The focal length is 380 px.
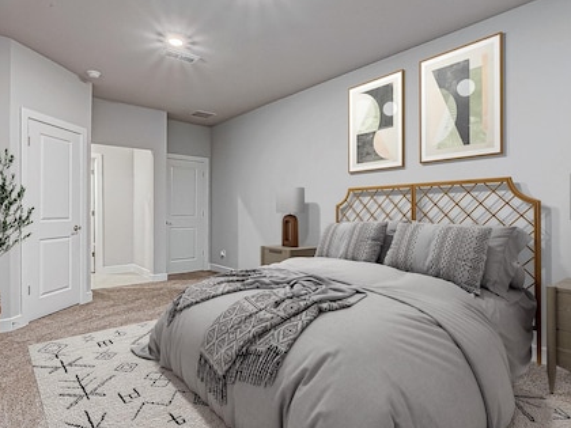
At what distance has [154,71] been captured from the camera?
164 inches

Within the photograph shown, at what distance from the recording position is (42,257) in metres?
3.95

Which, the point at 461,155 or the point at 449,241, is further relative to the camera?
the point at 461,155

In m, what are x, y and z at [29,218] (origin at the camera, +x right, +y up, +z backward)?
(-2.36, -0.03, -3.60)

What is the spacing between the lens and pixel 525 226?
2711mm

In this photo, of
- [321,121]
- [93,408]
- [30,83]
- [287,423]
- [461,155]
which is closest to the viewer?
[287,423]

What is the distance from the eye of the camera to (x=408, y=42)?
335 centimetres

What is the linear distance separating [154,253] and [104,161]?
2.04 metres

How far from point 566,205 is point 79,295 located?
15.8 ft

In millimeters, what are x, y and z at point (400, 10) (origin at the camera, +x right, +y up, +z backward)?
(881, 1555, -2818)

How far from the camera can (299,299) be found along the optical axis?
1.94 metres

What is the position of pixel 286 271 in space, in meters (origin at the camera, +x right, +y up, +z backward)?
(0.01, -0.40, -2.66)

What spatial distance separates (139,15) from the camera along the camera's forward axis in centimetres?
301

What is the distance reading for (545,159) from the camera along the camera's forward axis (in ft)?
8.61

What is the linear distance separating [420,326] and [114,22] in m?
3.22

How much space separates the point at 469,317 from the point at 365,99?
264 centimetres

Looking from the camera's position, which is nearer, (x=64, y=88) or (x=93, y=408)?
(x=93, y=408)

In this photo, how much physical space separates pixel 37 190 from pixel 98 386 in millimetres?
2395

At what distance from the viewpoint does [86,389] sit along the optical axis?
7.58ft

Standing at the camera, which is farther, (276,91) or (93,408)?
(276,91)

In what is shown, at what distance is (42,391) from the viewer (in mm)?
2288

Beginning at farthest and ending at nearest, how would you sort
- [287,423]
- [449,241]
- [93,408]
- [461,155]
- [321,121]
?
[321,121] → [461,155] → [449,241] → [93,408] → [287,423]

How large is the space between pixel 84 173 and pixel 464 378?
14.5 ft
